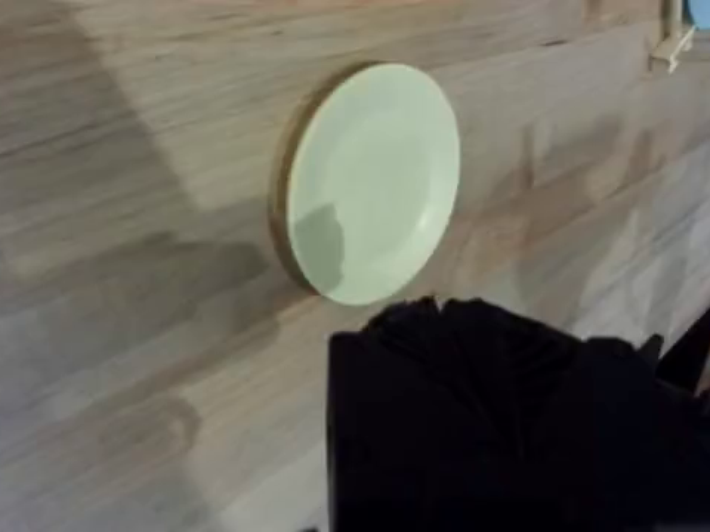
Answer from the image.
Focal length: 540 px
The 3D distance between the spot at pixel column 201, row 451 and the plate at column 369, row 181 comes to 15 cm.
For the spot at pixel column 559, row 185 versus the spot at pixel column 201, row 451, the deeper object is the spot at pixel column 559, row 185.
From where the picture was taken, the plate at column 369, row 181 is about 26 cm away.
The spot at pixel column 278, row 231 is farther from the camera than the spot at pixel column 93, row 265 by 5 cm.
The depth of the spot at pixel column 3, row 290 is 16 cm.
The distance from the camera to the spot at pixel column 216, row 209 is 21 cm.
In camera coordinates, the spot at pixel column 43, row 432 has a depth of 18 cm.
